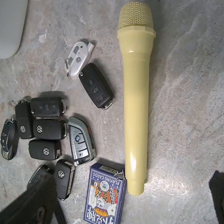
- the white key at (77, 56) target offset from the jaw tips (inches; count right and down and forward as positive): [-3.4, -2.2, 8.1]
